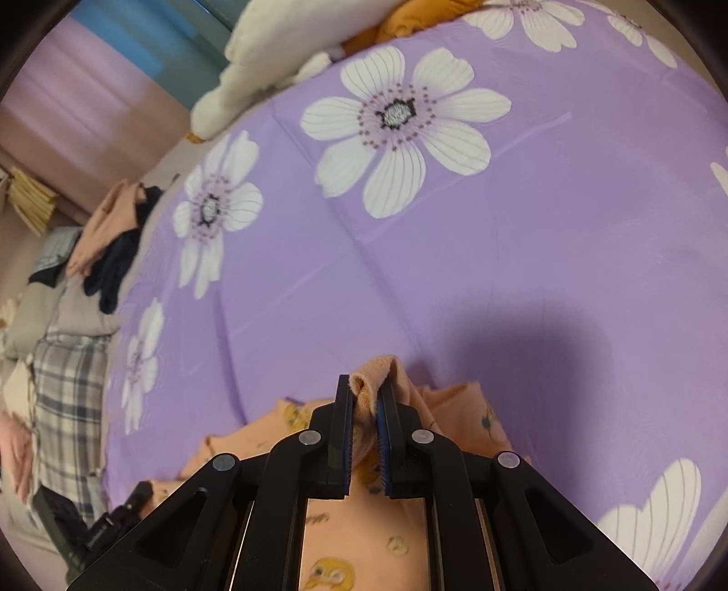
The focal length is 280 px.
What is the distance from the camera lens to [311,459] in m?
0.07

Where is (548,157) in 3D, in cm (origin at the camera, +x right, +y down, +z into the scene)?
(14.1, -11.7, 15.5)

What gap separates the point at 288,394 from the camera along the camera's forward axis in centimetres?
19.4

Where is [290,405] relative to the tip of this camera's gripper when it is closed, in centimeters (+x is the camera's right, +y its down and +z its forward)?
(-5.1, 2.7, 5.2)

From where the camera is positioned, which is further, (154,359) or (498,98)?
(154,359)

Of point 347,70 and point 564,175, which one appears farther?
point 347,70

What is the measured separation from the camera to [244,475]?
6.3 cm

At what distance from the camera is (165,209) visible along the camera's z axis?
407 mm

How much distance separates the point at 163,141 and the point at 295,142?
1.07 metres

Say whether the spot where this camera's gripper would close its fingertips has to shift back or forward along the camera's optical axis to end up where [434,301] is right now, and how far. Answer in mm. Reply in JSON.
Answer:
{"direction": "forward", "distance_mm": 37}

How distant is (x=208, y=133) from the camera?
0.51 meters

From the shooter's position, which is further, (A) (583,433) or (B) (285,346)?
(B) (285,346)

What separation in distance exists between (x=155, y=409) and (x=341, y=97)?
1.589 ft

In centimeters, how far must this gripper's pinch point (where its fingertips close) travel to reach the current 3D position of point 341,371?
5.3

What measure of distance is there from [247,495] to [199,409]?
0.786 feet

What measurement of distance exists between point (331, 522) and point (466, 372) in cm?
11.5

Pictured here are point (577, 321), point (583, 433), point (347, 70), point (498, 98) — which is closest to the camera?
point (583, 433)

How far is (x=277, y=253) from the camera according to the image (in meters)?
0.26

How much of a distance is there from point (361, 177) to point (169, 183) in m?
0.60

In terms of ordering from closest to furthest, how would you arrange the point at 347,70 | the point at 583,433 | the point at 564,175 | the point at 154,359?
the point at 583,433
the point at 564,175
the point at 347,70
the point at 154,359

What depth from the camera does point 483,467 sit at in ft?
0.22

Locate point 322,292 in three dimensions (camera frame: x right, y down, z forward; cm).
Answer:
(-3.1, -1.5, 21.4)

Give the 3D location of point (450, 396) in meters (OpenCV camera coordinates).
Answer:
(0.039, 0.038, 0.118)

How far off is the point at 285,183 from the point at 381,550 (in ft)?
1.12

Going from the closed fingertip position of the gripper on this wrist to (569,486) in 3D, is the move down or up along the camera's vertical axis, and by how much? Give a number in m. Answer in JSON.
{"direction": "down", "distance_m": 0.048}

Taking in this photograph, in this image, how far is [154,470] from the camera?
263 millimetres

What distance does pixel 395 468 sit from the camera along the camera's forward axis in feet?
0.22
